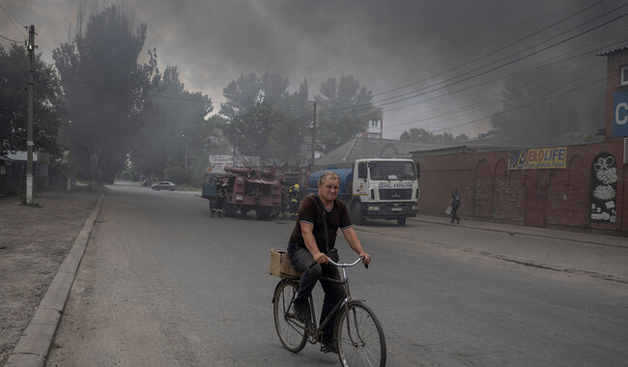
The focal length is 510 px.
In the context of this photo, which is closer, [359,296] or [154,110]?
[359,296]

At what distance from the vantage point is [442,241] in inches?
618

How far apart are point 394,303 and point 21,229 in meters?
11.6

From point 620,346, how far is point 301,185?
24.0m

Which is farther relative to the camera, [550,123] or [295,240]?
[550,123]

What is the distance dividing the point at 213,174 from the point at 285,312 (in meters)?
23.1

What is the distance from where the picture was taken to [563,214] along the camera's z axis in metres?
21.0

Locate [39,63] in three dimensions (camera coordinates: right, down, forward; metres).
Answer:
(-18.33, -8.02, 34.12)

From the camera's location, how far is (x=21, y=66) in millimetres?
32375

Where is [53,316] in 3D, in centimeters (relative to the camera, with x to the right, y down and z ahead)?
(-285, 145, 559)

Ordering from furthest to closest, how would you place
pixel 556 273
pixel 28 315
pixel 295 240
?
pixel 556 273 > pixel 28 315 > pixel 295 240

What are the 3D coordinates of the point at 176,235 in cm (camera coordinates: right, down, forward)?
(-402, 151, 1493)

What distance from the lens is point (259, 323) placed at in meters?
5.88

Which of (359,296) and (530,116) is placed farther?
(530,116)

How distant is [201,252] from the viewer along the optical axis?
11.5 metres

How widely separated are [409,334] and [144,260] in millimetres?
6408

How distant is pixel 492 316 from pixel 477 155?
70.9 ft

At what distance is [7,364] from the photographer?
4.13 meters

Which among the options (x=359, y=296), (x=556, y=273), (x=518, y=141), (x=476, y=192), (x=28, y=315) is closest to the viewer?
(x=28, y=315)

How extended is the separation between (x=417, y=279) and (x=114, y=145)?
145 feet

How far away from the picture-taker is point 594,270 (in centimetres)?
1063

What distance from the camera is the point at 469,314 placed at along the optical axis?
21.2ft

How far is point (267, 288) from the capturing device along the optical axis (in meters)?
7.78
